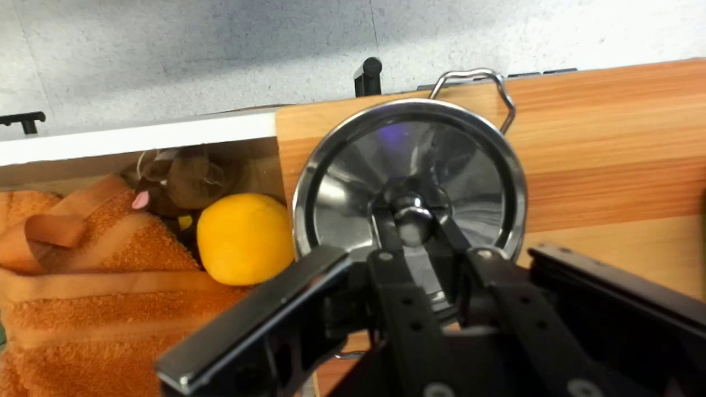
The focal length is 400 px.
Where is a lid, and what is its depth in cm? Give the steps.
Position in the image: (417, 139)
Opposite edges: (299, 181), (523, 176)
Size in pixels = √((523 − 299)² + (181 − 176)²) = 224 px
Real size ≈ 9.4 cm
Distance = focal length × real size / size in pixels = 400 × 9.4 / 224 = 16.8 cm
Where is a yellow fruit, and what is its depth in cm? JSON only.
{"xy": [244, 227], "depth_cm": 25.1}
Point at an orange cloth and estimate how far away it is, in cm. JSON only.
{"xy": [108, 294], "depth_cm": 22.6}
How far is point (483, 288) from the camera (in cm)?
11.5
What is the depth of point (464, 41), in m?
0.803
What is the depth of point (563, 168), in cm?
20.5
